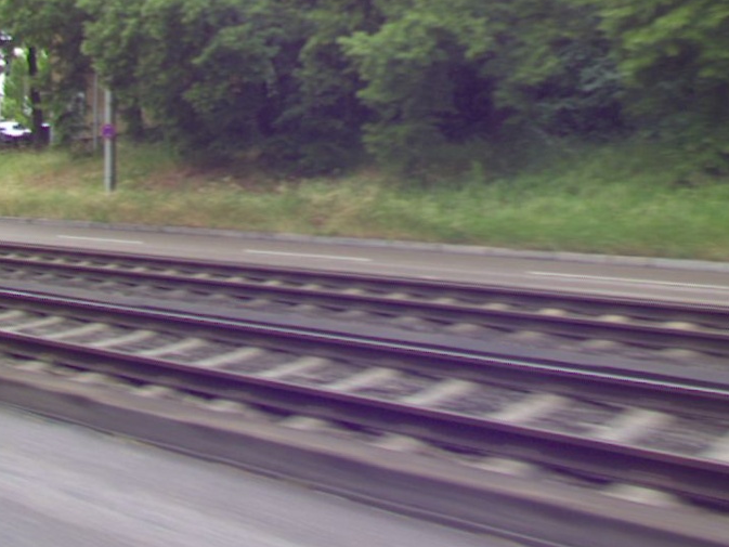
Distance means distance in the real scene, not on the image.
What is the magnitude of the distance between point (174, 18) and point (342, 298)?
56.4ft

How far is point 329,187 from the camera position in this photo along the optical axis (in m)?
26.6

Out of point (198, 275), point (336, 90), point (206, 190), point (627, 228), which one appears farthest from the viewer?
point (206, 190)

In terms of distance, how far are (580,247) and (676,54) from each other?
12.9 ft

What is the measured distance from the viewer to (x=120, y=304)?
11336 mm

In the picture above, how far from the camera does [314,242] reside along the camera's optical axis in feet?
75.6

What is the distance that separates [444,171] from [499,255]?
6258 mm

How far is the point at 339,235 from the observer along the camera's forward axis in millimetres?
22914

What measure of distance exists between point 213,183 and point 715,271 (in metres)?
15.8

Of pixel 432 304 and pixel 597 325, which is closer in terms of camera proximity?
pixel 597 325

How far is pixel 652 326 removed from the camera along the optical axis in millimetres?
10273

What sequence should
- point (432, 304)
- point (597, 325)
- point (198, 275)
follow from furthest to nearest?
point (198, 275) → point (432, 304) → point (597, 325)

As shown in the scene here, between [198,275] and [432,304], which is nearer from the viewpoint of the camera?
[432,304]

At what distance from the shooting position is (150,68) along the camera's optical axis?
31142 mm

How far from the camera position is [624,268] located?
60.8 feet

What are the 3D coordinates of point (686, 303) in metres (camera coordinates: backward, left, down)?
(-12.51, -3.62, 0.32)

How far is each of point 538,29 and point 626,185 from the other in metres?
3.76

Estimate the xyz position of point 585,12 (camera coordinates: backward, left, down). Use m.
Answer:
(-24.53, -5.06, -5.83)

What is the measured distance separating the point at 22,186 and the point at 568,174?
1908cm

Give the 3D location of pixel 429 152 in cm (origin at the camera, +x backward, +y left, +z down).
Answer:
(-2484, -149, -273)

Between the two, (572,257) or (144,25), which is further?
(144,25)

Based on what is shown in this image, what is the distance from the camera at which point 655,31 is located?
67.1 ft

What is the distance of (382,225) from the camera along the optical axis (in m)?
22.3
